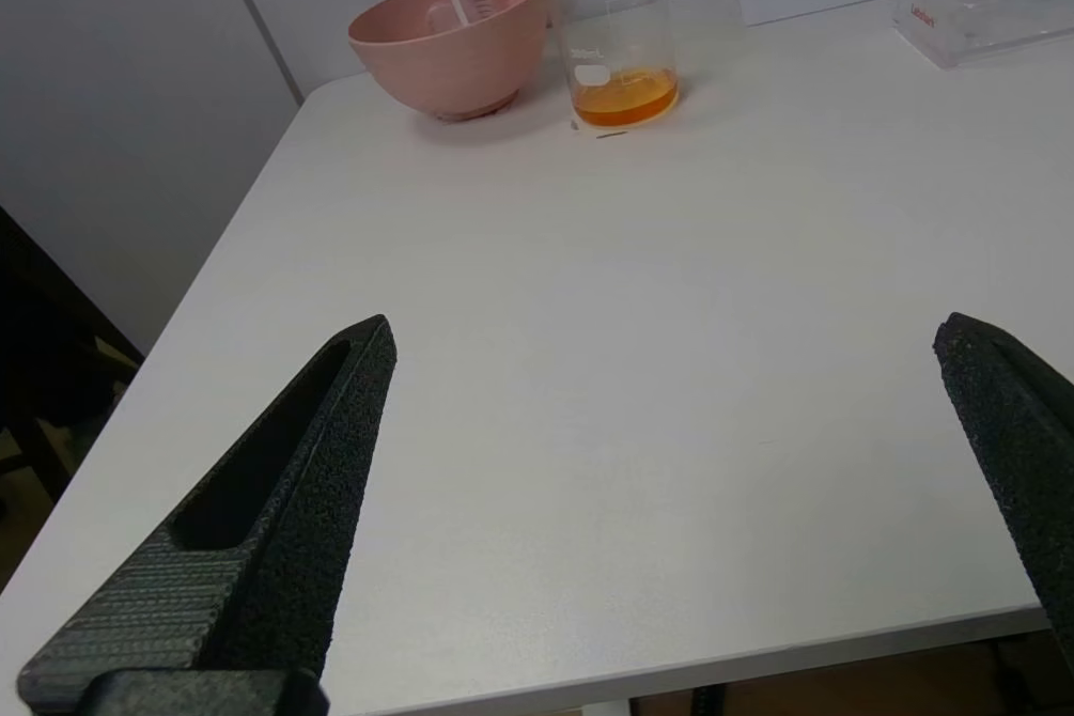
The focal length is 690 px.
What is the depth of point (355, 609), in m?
0.25
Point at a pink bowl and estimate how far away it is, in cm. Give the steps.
Position in the image: (453, 72)
Edge pixels: (358, 55), (542, 45)
Span in pixels = sqrt((542 - 358)^2 + (55 - 45)^2) = 184 px
Physical span: about 12.8 cm
Distance from the camera = focal length * physical span / span in pixels = 690 * 12.8 / 184 = 48.0 cm
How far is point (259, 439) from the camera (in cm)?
8.9
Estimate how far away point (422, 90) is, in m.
0.49
